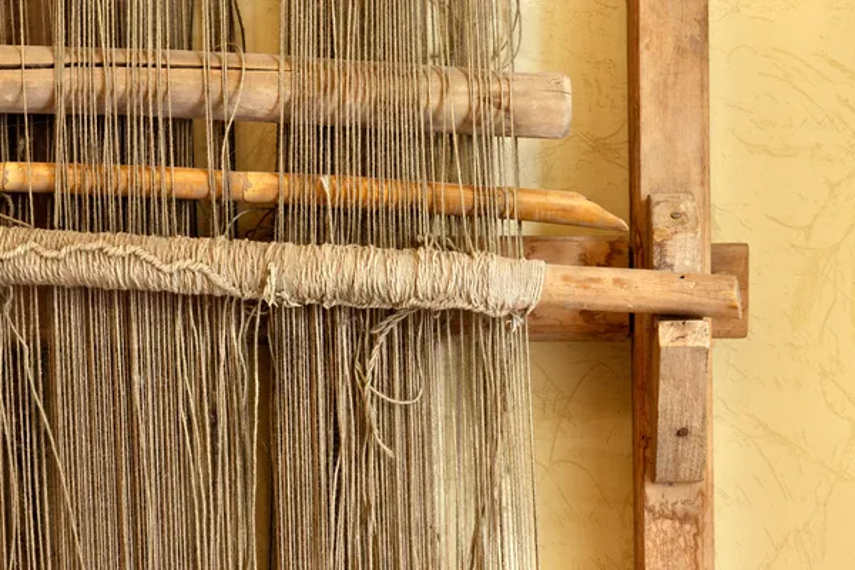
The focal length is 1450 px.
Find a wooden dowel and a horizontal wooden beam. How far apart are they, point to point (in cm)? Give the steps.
Wooden dowel: pixel (640, 292), depth ≈ 121.7 cm
Horizontal wooden beam: pixel (617, 260), depth ≈ 130.9 cm
Gap across the image ≈ 3.0 cm
Depth gap = 130.9 - 121.7 = 9.2 cm
Straight-line distance = √(gap across the image² + depth gap²) = √(3.0² + 9.2²) = 9.7 cm
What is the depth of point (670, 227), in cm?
127.3
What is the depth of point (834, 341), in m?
1.364
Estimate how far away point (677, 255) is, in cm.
126.9
